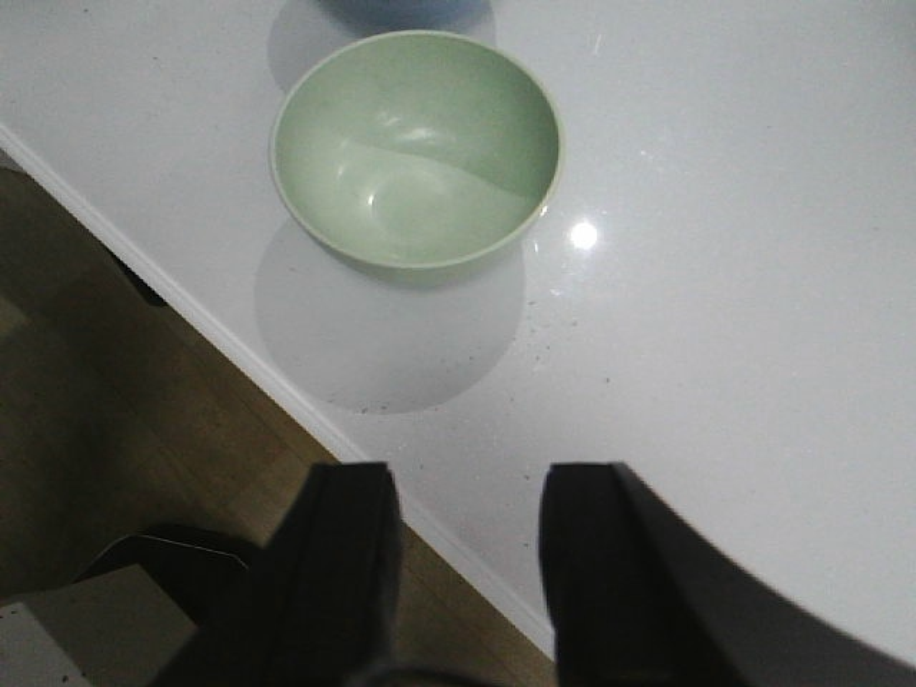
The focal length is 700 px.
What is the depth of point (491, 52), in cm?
34.1
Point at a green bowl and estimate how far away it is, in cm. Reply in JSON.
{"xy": [415, 146], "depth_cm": 37.3}
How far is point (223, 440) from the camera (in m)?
1.143
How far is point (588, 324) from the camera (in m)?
0.350
